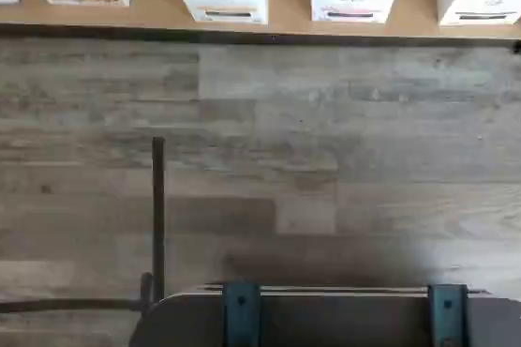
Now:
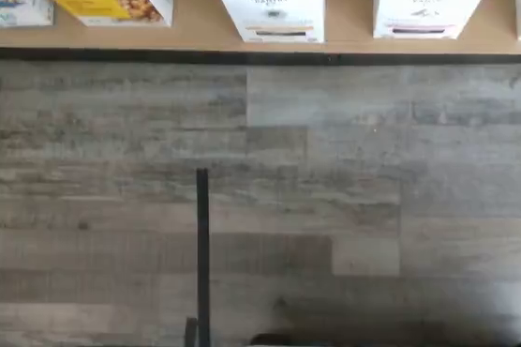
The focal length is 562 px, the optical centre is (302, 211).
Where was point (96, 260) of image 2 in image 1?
[58, 220]
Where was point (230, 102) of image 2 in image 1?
[184, 77]
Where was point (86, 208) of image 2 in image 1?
[49, 173]
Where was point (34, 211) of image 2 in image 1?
[0, 175]
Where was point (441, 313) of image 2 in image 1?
[372, 268]
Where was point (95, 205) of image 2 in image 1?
[57, 170]
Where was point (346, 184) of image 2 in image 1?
[289, 153]
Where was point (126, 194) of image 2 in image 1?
[86, 160]
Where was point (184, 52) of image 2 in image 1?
[141, 29]
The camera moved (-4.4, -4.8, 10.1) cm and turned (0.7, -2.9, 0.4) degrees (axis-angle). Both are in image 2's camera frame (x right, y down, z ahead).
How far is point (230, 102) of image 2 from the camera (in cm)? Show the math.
In image 1: (184, 77)
Lens distortion: small
With the camera's turn undone = (184, 77) rotated by (-0.7, 2.9, -0.4) degrees = (213, 86)
Parallax in x = 213 − 230 = -17 px
Pixels from centre = 213 − 302 = -89 px
Depth = (focal length × move right − pixels from centre × move ahead) ÷ parallax = (562 × (-4.4) − (-89) × 10.1) ÷ (-17) = (-2472.8 − (-898.9)) ÷ (-17) = -1573.9 ÷ (-17) = 92.6 cm
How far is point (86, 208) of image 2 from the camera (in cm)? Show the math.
In image 1: (49, 173)
Lens distortion: small
With the camera's turn undone = (49, 173) rotated by (-0.7, 2.9, -0.4) degrees = (82, 182)
Parallax in y = 182 − 208 = -26 px
Pixels from centre = 182 − 211 = -29 px
Depth = (focal length × move down − pixels from centre × move ahead) ÷ parallax = (562 × (-4.8) − (-29) × 10.1) ÷ (-26) = (-2697.6 − (-292.9)) ÷ (-26) = -2404.7 ÷ (-26) = 92.5 cm
